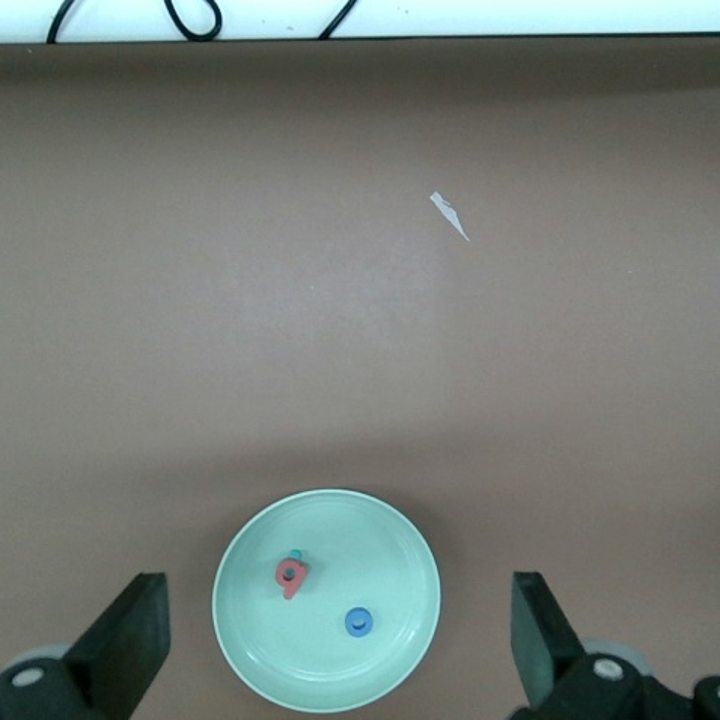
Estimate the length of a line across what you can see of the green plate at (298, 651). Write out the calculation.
True span ≈ 20.0 cm
Opposite edges: (213, 601), (440, 601)
Span in the image = 440 − 213 = 227 px
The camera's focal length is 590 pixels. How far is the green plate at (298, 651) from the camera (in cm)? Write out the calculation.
Distance = focal length × true span / span in the image = 590 × 20.0 / 227 = 52.0 cm
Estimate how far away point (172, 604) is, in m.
0.522
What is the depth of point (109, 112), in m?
0.510
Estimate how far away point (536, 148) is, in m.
0.549
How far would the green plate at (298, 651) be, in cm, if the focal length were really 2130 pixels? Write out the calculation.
Distance = focal length × true span / span in the image = 2130 × 20.0 / 227 = 187.7 cm
